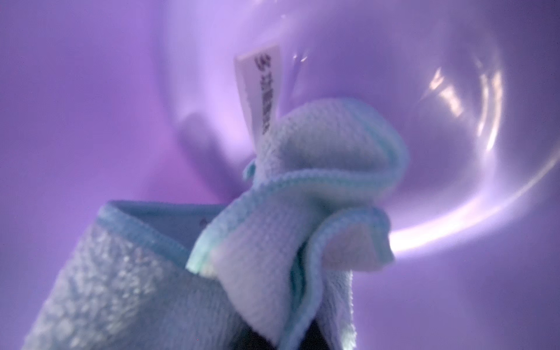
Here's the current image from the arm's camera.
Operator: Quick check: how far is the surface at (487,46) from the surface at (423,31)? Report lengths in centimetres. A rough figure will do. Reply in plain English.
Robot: Roughly 2 cm.
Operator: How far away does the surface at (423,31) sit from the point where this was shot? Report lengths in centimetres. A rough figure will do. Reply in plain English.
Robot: The depth is 7 cm.
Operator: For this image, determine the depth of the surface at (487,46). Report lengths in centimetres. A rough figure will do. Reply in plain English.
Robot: The depth is 7 cm.
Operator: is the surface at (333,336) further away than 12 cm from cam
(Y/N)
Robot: N
